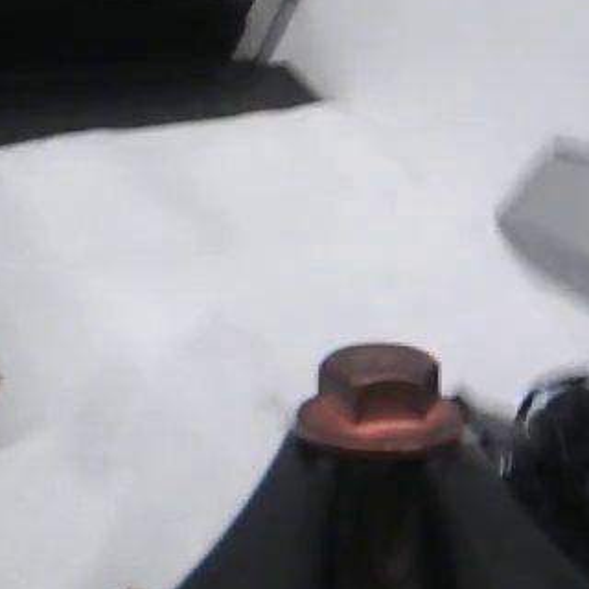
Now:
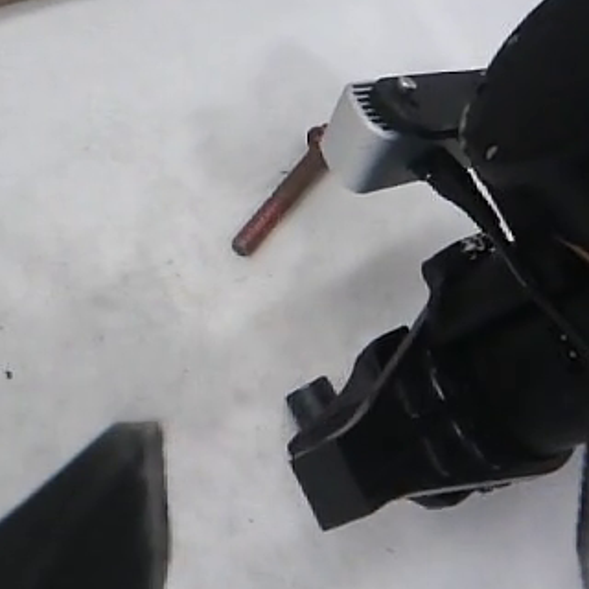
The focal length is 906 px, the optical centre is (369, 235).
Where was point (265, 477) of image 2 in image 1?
out of view
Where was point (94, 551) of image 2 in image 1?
on the gripper
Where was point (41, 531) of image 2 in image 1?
on the gripper
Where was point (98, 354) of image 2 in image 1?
out of view
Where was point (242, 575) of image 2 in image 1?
out of view
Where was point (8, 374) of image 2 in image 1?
out of view
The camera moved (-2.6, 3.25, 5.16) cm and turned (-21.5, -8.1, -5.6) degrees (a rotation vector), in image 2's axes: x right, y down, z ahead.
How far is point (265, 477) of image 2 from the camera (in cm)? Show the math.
Match in image 1: out of view, so can't triangulate
Depth by eye ≈ 32.7 cm
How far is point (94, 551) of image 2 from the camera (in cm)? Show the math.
Match in image 1: it moves with the camera, so can't triangulate
Depth by eye ≈ 9.2 cm
